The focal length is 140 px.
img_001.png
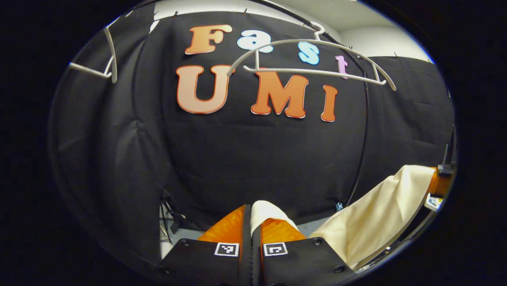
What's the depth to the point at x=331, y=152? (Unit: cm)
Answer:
79.1
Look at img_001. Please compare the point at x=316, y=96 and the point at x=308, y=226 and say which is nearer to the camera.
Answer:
point at x=316, y=96
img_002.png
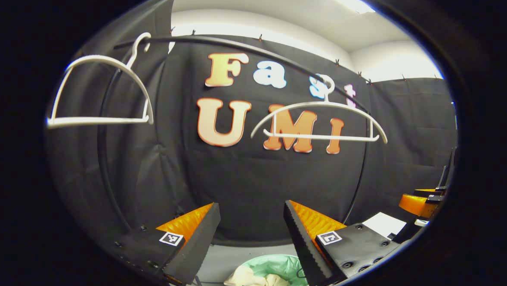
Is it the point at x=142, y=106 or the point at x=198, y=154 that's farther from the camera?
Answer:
point at x=198, y=154
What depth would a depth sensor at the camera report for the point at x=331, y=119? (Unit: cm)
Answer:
81.2
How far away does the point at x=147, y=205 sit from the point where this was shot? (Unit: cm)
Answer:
53.0
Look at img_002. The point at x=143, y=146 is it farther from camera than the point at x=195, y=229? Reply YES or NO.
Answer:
YES
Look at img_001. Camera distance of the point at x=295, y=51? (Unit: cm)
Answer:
65.2
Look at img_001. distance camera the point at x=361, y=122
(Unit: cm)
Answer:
76.0
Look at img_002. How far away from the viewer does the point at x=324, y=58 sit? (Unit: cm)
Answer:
79.3
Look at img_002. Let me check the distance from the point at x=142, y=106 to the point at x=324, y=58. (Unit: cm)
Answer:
133.0
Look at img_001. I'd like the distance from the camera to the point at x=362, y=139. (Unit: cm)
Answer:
77.4
